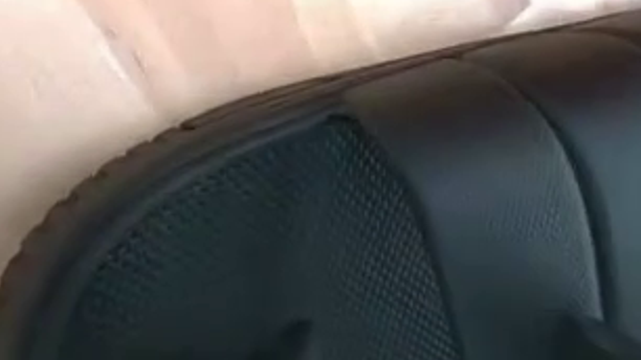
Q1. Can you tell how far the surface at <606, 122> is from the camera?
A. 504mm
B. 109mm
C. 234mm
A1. B

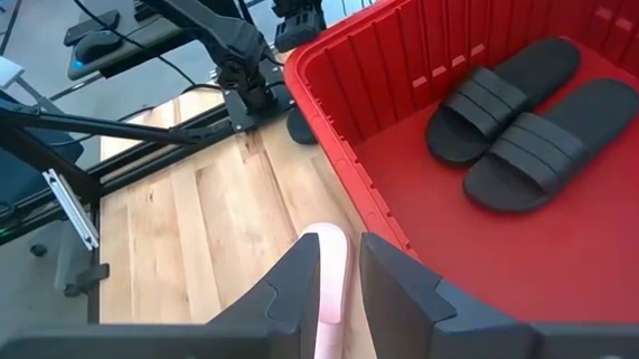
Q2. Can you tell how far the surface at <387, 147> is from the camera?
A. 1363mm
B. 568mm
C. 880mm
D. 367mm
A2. B

